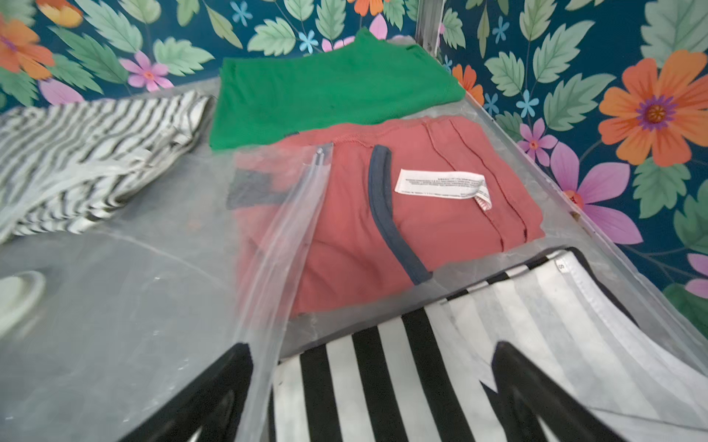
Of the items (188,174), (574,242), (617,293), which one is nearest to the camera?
(617,293)

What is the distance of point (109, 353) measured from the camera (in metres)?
0.191

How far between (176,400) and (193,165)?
0.928 ft

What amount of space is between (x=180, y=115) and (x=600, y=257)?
0.512m

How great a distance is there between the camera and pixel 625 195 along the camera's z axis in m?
0.252

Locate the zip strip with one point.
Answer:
[283,229]

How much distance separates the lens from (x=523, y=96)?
32.3 cm

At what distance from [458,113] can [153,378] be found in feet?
1.263

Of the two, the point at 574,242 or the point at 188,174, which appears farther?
the point at 188,174

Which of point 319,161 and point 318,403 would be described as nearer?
point 318,403

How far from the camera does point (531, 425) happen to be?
6.9 cm

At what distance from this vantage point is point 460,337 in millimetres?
183

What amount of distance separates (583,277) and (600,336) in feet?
0.136

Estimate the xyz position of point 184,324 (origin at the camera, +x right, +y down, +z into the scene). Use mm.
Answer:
(-144, 82, 199)

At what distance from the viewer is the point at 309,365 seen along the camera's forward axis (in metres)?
0.175

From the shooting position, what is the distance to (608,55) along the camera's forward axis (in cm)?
23.2

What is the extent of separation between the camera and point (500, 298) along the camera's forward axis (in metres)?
0.198

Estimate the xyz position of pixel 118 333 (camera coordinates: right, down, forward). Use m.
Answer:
(-0.196, 0.088, 0.198)
